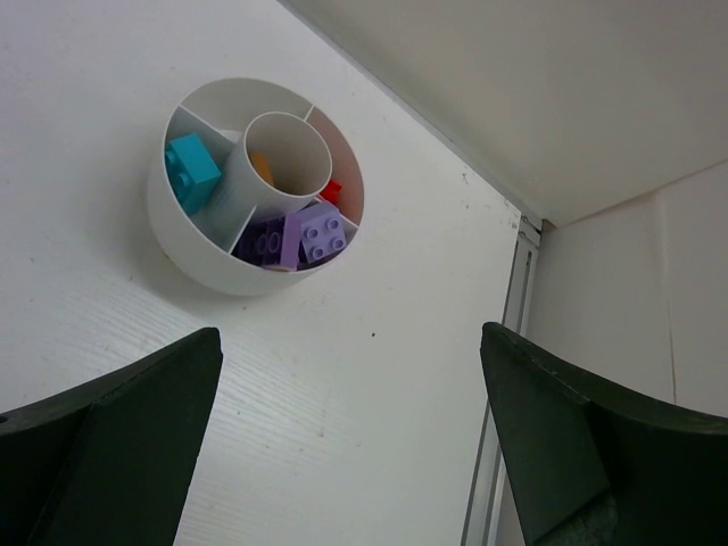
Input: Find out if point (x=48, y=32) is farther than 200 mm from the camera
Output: yes
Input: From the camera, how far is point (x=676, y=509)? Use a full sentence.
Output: From where the picture was taken, point (x=676, y=509) is about 58 mm away.
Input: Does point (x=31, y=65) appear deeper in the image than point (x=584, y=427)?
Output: yes
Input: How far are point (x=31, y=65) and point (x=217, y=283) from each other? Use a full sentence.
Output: The distance separating point (x=31, y=65) and point (x=217, y=283) is roughly 216 mm.
